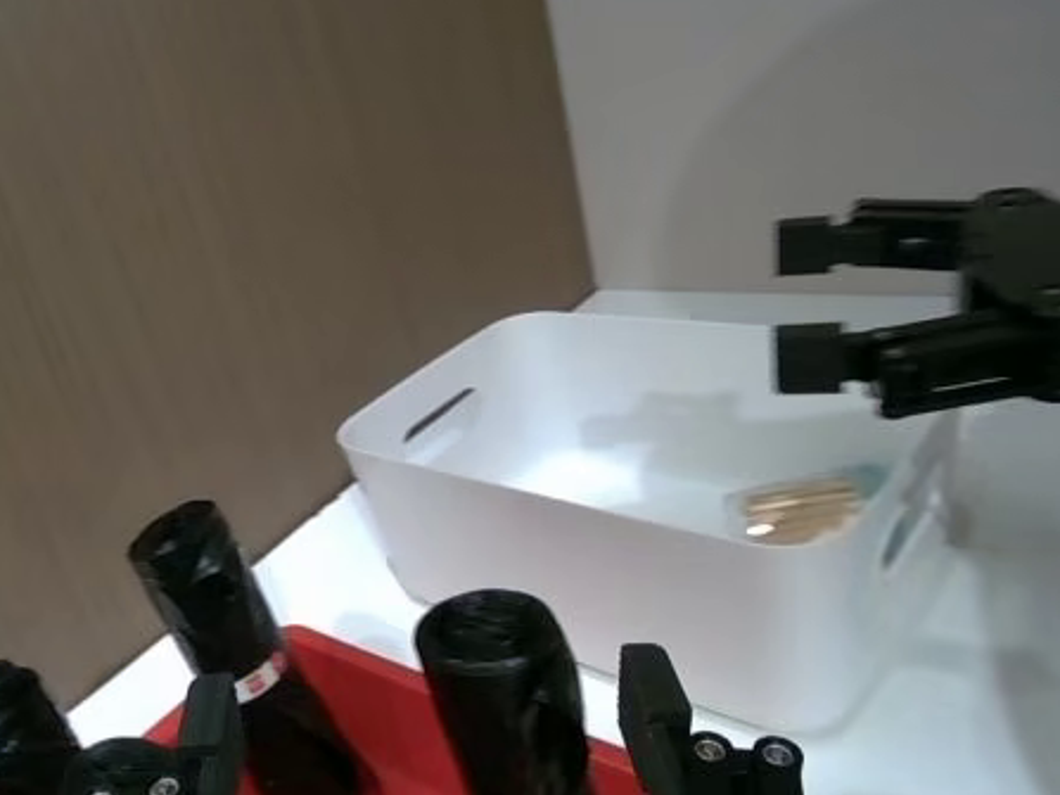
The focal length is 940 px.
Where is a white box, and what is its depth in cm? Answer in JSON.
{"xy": [567, 461], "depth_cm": 66.8}
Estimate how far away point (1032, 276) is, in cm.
23.8
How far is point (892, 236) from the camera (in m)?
0.297
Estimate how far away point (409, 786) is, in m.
0.444
